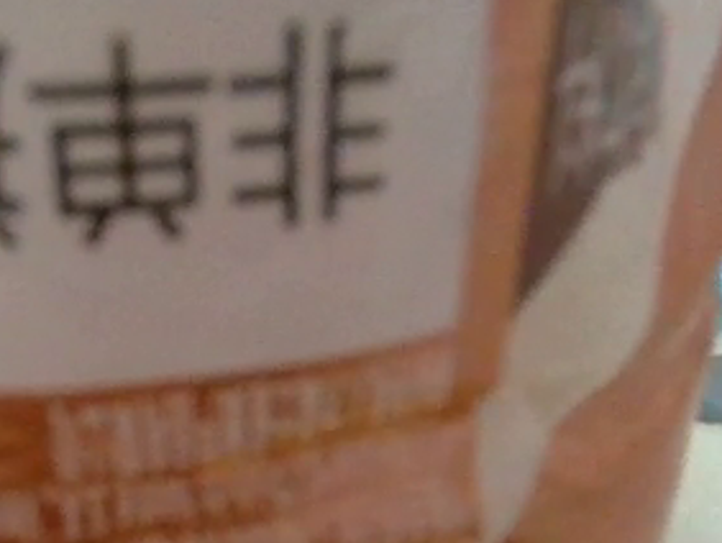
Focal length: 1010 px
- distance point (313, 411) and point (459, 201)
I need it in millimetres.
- Roughly 12 mm in a straight line.
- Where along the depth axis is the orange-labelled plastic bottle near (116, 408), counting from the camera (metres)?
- The depth is 0.046 m.
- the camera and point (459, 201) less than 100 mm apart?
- yes
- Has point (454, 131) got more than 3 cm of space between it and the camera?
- yes
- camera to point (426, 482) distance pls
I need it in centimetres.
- About 5.2 cm from the camera.
